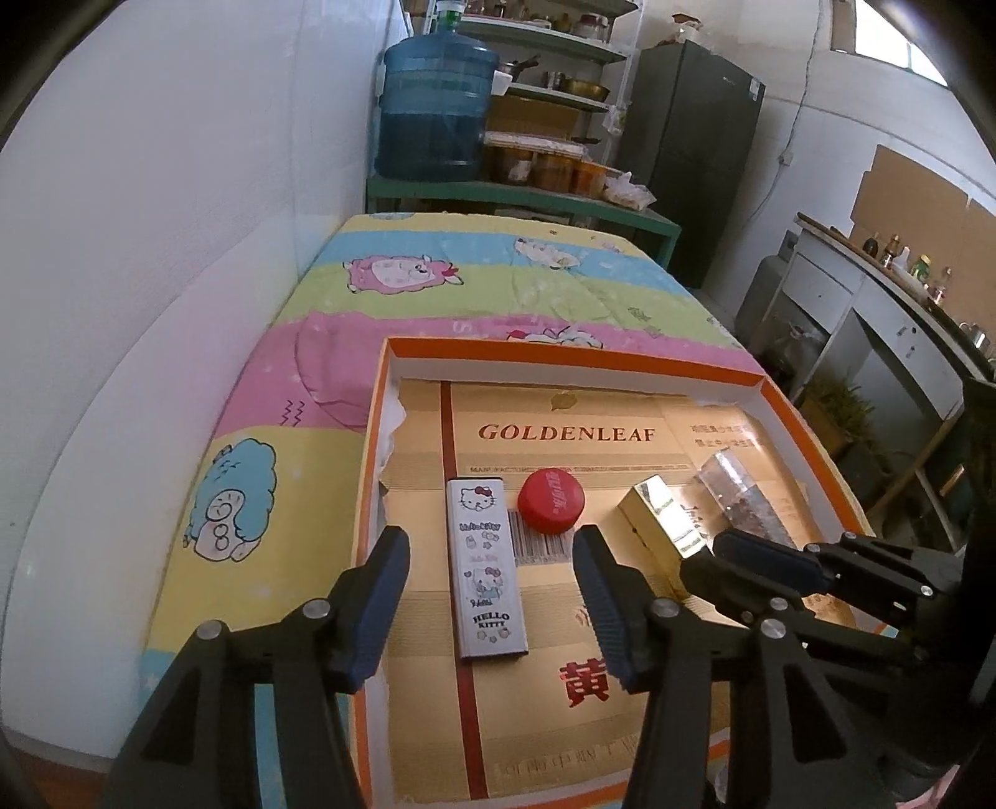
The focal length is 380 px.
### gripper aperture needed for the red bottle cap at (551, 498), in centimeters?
2.8

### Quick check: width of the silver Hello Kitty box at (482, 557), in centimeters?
2.5

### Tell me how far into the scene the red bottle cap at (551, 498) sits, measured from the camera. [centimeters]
16.6

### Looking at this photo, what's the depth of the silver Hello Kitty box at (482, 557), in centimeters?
14.4

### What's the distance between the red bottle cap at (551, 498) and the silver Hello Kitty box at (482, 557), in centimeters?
4.2

